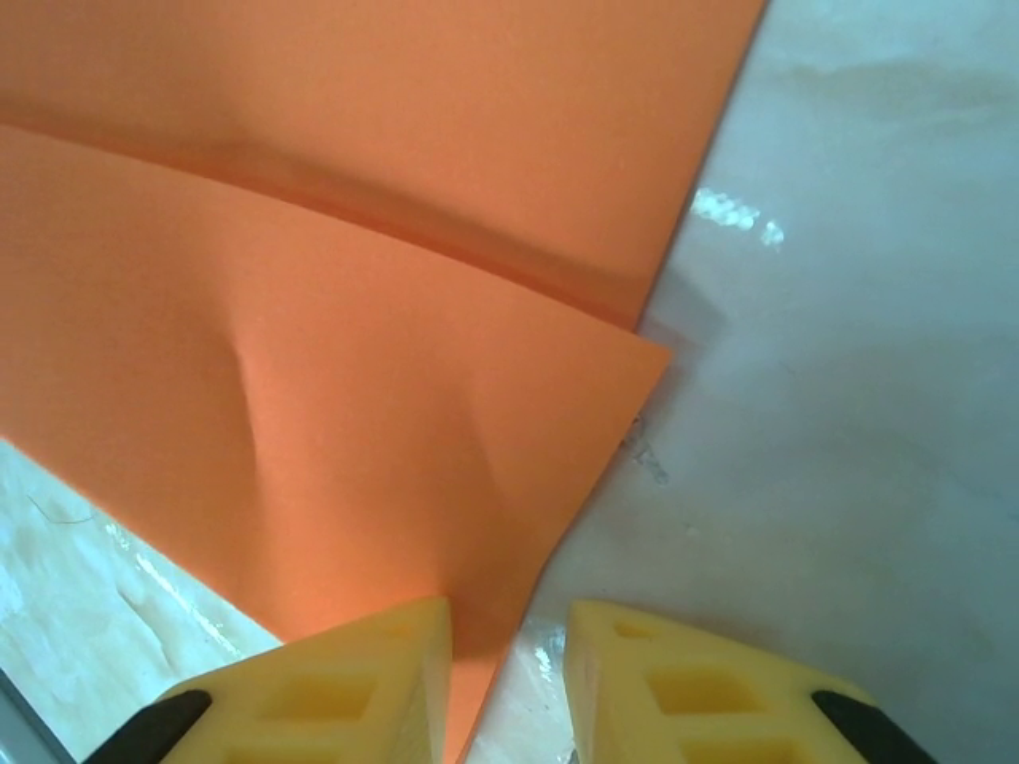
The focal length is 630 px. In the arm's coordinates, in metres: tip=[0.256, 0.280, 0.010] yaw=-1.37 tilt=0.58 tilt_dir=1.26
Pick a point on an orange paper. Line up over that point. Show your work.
Orange paper: pixel (518, 136)
Spot straight below the gripper: (521, 618)
Error right in the picture ≈ 0.003 m
Error up in the picture ≈ 0.068 m
Picture right, in the arm's axes = (cos(yaw), sin(yaw)) = (cos(-1.37), sin(-1.37)) = (0.199, -0.980)
Picture up, in the arm's axes = (-sin(yaw), cos(yaw)) = (0.980, 0.199)
Move = error right · picture right + error up · picture up = 0.003 · (0.199, -0.980) + 0.068 · (0.980, 0.199) = (0.067, 0.011) m
Goal = tip + move = (0.256, 0.280) + (0.067, 0.011) = (0.323, 0.291) m
Distance to move = √(0.067² + 0.011²) = 0.068 m
Lined up before moving (within 0.02 m)? 0.068 ≥ 0.02, so no
